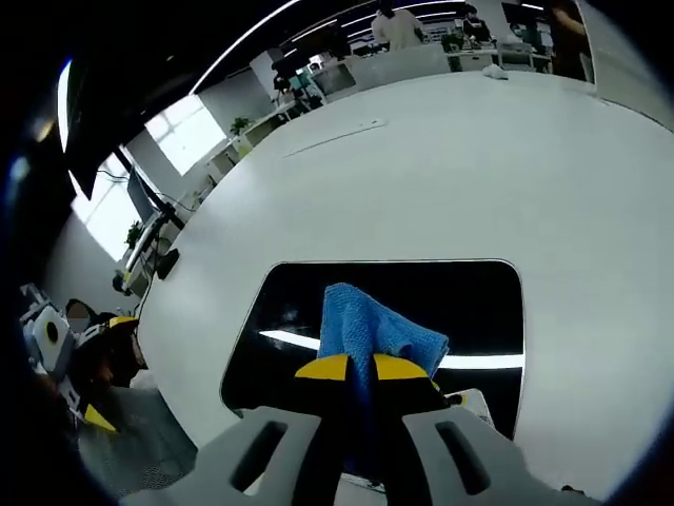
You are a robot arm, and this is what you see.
[request] Would you say pixel [458, 237] sits under 300 mm away from the camera? Return a boolean.
[reply] true
[request] What's the straight distance from the cloth at [371, 335] over to pixel [322, 120] in mm?
[reply] approximately 759 mm
[request] What's the distance between pixel [257, 210] and pixel [203, 138] in mm?
[reply] approximately 5393 mm
[request] How far is it from pixel [200, 122] over to pixel [187, 298] in mm?
[reply] approximately 5621 mm
